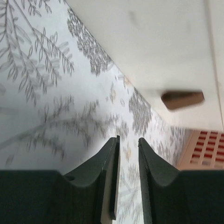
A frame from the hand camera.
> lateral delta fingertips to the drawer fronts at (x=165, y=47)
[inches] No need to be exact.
1 to the right
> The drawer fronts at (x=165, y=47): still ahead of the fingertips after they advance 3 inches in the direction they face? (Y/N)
N
